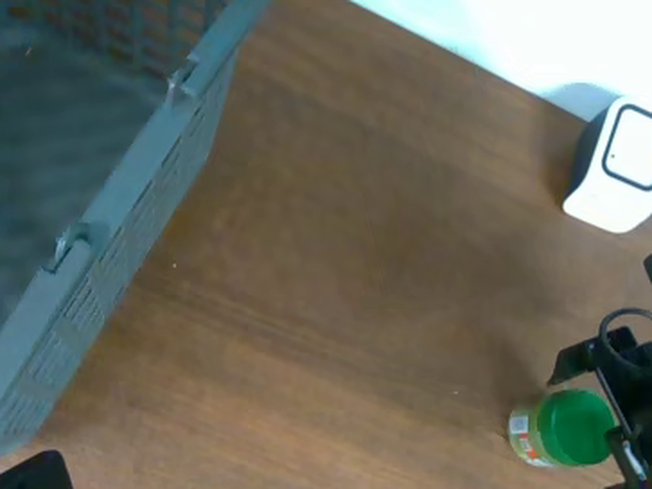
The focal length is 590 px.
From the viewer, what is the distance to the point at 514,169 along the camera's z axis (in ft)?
2.234

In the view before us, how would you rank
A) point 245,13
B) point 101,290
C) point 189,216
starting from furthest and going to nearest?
point 189,216 > point 101,290 > point 245,13

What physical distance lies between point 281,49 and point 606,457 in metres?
0.529

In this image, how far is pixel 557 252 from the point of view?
0.653 meters

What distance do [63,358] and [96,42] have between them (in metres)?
0.331

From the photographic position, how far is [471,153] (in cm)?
67.6

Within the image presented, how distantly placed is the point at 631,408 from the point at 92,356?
17.44 inches

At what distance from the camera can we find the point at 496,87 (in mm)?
719

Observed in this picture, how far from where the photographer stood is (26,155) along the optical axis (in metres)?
0.549

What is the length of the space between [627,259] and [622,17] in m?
0.270

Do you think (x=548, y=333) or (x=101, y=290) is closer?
(x=101, y=290)

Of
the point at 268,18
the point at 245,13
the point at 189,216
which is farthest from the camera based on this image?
the point at 268,18

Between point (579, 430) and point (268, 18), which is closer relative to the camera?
point (579, 430)

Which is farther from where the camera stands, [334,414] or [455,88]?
[455,88]

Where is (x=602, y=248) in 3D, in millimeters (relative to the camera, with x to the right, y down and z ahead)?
(327, 5, 667)

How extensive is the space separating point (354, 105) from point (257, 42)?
12.8cm

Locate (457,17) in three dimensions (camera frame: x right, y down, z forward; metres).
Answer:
(0.155, -0.265, 0.686)

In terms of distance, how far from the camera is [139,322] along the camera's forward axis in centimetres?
53.4

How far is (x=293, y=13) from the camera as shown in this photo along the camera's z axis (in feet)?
2.276

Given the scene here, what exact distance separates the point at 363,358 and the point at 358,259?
0.334ft

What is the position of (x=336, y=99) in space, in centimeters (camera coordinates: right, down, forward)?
(1.4, -16.1, 66.4)

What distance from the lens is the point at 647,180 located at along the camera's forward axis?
629 mm

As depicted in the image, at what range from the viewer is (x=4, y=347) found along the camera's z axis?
0.804ft
